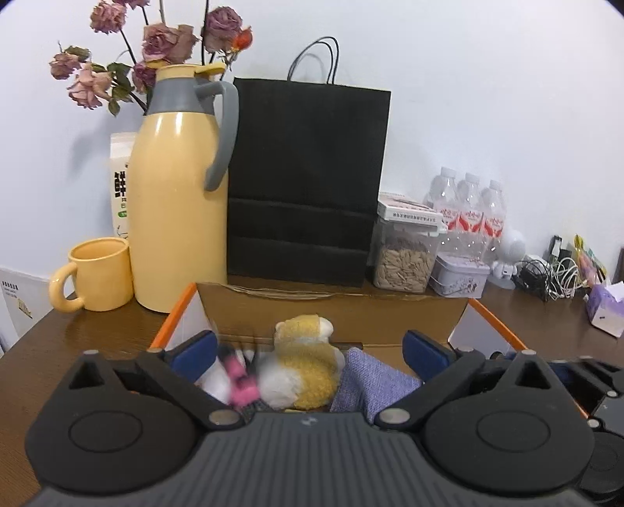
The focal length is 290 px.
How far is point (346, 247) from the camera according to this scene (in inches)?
18.51

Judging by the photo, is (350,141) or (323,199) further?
(323,199)

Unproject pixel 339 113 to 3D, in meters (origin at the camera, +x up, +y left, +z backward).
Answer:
(0.224, -0.044, -0.403)

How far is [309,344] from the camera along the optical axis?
0.234 m

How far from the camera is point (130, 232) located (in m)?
0.320

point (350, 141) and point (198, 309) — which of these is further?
point (350, 141)

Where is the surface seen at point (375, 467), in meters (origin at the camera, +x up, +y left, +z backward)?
(-0.039, -0.012, -0.044)

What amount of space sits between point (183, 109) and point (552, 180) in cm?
80.9

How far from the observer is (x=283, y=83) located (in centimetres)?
39.5

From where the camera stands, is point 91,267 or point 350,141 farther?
point 350,141

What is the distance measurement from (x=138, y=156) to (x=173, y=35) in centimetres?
17.6

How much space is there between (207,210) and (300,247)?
0.183 metres

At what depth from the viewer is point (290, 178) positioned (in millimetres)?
441

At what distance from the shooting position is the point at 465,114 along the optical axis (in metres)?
0.493

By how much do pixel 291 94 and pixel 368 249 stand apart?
278 millimetres

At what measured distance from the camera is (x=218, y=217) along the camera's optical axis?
0.348 meters

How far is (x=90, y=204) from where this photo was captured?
542 mm

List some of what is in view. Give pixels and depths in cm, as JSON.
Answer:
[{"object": "seed jar", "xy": [406, 261], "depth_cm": 46.5}, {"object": "open cardboard box", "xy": [335, 312], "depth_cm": 30.9}, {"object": "black paper bag", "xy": [308, 183], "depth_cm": 44.2}, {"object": "yellow mug", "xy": [98, 277], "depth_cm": 30.0}, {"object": "small tin", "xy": [460, 277], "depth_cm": 47.0}, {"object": "yellow thermos jug", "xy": [179, 195], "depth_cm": 29.9}]
